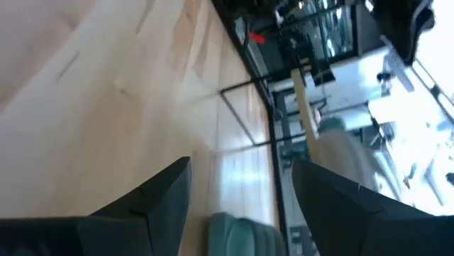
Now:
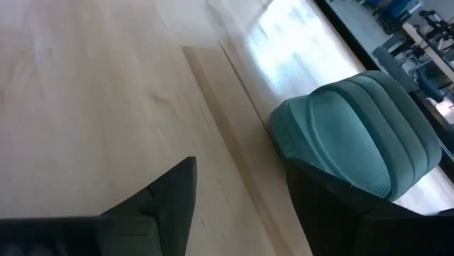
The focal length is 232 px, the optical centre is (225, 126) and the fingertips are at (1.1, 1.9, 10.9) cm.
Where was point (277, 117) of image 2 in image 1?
[215, 219]
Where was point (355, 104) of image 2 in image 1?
[256, 240]
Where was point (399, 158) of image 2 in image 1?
out of view
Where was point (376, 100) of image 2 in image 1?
[267, 245]
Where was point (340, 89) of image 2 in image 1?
[254, 226]
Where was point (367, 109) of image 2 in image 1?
[261, 247]
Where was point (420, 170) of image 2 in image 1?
out of view
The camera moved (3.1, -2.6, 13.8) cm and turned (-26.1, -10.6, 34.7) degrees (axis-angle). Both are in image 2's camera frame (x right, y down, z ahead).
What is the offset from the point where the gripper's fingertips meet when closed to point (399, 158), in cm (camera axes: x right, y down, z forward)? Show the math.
In image 1: out of view, so can't triangulate
Depth ≈ 14.0 cm
Right of the camera = (x - centre x) · depth / focal length = (399 - 225) · 14.0 / 232 = 10.5 cm
Down from the camera = (y - centre y) · depth / focal length = (158 - 126) · 14.0 / 232 = 1.9 cm
Offset = (right, down, depth) - fingertips = (10.5, 1.9, 14.0) - (1.1, 1.9, 10.9) = (9.4, 0.0, 3.1) cm
Would the fingertips close on that exact spot? no
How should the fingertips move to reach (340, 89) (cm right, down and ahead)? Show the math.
In image 1: (254, 226)
Lens distortion: too large to triangulate
Depth ≈ 15.0 cm
Right of the camera = (x - centre x) · depth / focal length = (340 - 225) · 15.0 / 232 = 7.4 cm
Down from the camera = (y - centre y) · depth / focal length = (89 - 126) · 15.0 / 232 = -2.4 cm
Offset = (right, down, depth) - fingertips = (7.4, -2.4, 15.0) - (1.1, 1.9, 10.9) = (6.3, -4.3, 4.1) cm
Would the fingertips close on that exact spot? no
